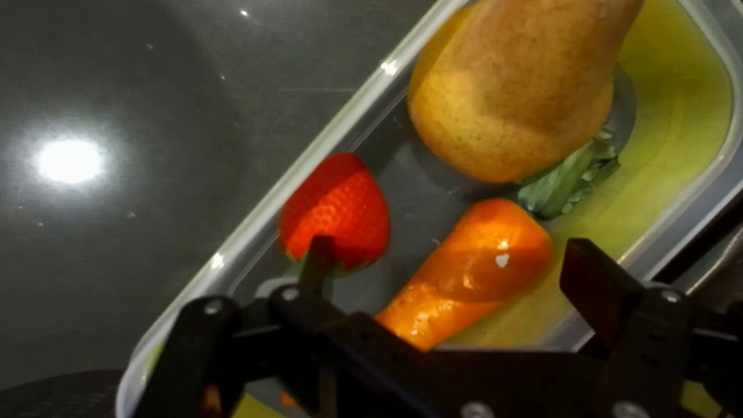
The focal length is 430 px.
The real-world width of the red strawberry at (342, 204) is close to 4.2 cm.
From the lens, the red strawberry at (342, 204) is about 15.9 cm away.
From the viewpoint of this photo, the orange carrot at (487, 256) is 17.1 cm away.
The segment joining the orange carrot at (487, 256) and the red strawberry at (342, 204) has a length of 6.2 cm.
